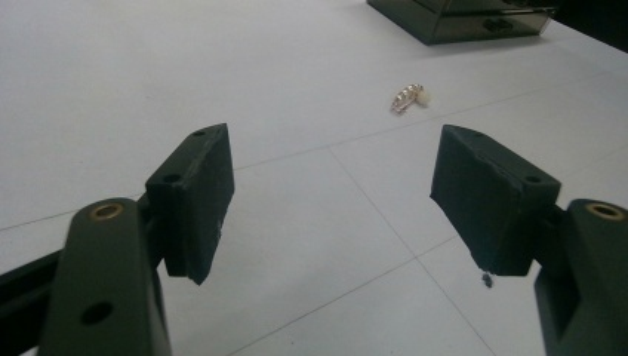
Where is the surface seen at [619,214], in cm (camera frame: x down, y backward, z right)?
(0.8, -7.0, 6.7)

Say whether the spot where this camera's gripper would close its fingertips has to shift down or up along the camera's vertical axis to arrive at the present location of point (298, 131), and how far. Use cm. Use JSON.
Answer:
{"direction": "up", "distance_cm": 2.8}

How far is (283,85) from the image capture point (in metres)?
0.264

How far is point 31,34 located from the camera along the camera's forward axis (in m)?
0.250

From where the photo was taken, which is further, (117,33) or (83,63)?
(117,33)

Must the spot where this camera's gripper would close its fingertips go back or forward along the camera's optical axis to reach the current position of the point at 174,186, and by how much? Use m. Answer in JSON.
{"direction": "back", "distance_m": 0.034}

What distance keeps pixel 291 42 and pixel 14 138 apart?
9.15 inches

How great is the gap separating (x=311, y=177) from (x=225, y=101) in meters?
0.093

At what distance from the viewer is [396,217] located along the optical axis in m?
0.188

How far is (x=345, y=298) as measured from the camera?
0.149 metres

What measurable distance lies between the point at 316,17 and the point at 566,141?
287 millimetres

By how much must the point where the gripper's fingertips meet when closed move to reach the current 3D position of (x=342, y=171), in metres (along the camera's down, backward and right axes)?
(0.000, -0.099, 0.014)

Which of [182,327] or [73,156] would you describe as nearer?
[182,327]

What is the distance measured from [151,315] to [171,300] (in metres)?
0.096

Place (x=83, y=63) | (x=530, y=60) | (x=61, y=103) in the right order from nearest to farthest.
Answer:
(x=61, y=103) < (x=83, y=63) < (x=530, y=60)

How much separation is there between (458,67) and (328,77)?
0.520ft

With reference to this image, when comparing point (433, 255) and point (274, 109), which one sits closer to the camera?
point (433, 255)

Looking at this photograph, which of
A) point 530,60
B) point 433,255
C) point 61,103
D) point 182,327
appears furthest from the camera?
point 530,60

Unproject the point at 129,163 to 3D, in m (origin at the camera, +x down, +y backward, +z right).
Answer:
(-0.008, -0.181, -0.104)

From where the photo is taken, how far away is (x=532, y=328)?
0.508 ft

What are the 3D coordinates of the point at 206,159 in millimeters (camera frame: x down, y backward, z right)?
(-5, -89, -30)

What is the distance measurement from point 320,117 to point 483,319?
16.3 cm

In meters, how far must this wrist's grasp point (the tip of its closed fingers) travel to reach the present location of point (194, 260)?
0.051

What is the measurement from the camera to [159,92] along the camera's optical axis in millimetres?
230

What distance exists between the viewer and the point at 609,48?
1.570ft

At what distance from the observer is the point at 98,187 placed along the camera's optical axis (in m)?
0.167

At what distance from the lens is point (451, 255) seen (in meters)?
0.176
